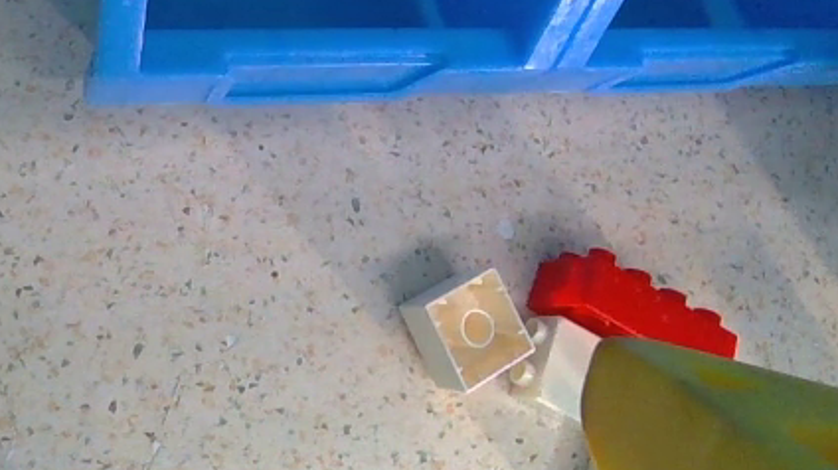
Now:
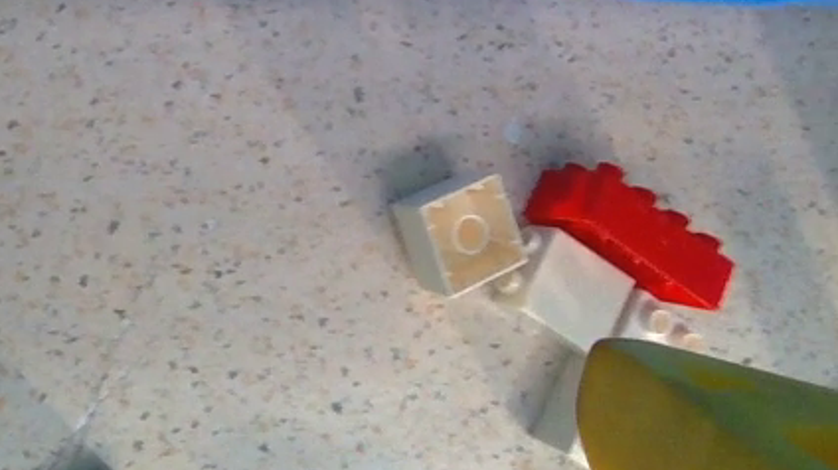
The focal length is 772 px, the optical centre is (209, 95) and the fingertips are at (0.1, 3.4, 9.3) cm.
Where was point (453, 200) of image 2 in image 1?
[456, 296]
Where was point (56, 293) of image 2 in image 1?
[87, 420]
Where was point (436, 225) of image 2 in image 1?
[443, 322]
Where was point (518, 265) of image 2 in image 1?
[527, 355]
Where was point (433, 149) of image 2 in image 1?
[433, 250]
